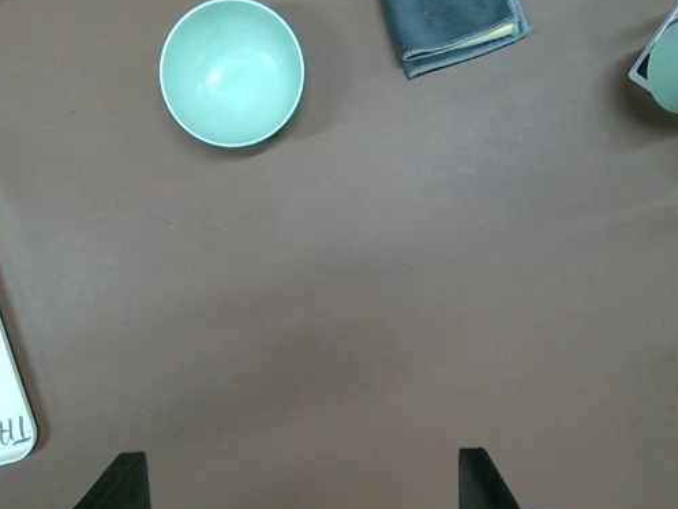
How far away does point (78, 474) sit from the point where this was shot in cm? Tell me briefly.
Close to 59.5cm.
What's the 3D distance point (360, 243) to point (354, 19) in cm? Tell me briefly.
roughly 22.3cm
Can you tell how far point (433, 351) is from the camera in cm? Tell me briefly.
The camera is 55.1cm from point (433, 351).
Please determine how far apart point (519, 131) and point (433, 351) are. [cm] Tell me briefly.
Roughly 23.8cm in a straight line.
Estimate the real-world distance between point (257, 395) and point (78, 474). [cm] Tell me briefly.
Just about 23.3cm.
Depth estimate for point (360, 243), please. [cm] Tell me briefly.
The camera is 54.6cm from point (360, 243).
